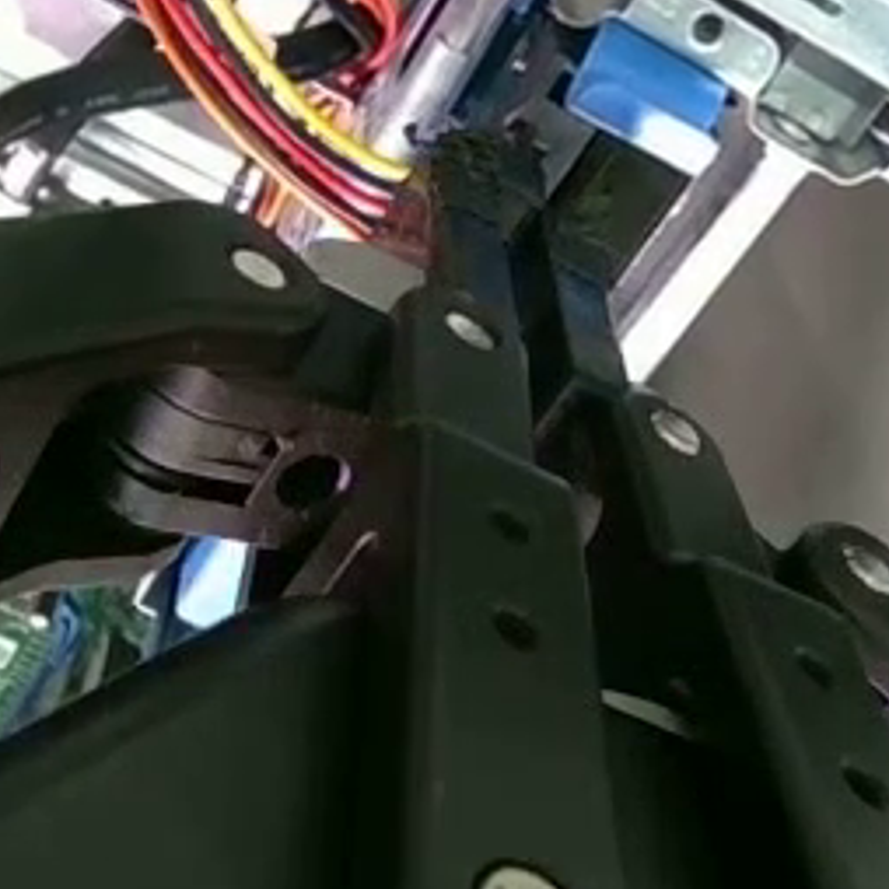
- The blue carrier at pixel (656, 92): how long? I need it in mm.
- 17 mm
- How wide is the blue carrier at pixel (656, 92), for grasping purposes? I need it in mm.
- 11 mm
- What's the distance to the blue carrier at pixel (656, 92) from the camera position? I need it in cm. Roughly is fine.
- 15 cm
